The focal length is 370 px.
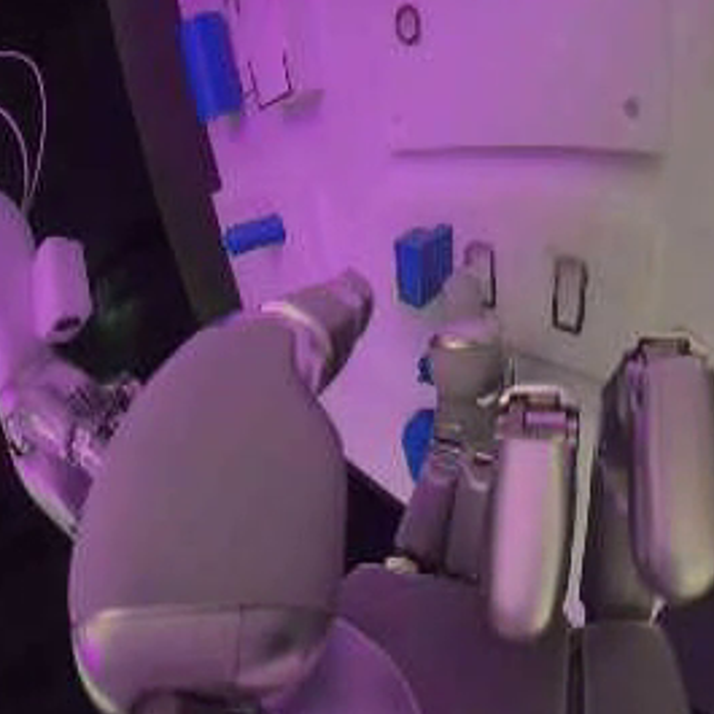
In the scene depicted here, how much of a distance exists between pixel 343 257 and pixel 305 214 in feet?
0.123

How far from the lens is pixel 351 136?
16.9 cm

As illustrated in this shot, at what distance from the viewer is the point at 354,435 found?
1.040 feet

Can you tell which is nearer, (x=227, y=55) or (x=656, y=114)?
(x=656, y=114)

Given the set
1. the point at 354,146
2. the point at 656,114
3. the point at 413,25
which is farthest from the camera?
the point at 354,146

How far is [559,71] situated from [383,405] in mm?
204

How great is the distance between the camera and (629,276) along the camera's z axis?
0.099 meters

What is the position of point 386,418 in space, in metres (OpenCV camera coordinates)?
(0.022, 0.036, 0.266)

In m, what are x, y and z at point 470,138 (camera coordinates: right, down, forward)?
(0.041, -0.064, 0.120)

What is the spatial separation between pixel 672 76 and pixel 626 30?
17 millimetres

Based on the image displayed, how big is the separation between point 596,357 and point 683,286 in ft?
0.130

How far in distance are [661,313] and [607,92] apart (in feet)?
0.198

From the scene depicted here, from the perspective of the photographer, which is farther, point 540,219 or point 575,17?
point 540,219

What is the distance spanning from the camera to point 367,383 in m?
0.263

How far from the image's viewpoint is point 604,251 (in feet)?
0.337

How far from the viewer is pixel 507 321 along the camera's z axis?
14.4cm

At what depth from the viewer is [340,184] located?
7.50 inches

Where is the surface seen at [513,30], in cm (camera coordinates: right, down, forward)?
(4.9, -8.3, 9.1)

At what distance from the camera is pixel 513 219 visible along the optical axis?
0.125 metres

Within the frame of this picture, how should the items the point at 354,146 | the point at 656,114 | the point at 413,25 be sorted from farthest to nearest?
the point at 354,146
the point at 413,25
the point at 656,114

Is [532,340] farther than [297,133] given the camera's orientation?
No

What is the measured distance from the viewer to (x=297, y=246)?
24.7 centimetres

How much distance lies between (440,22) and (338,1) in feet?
0.201
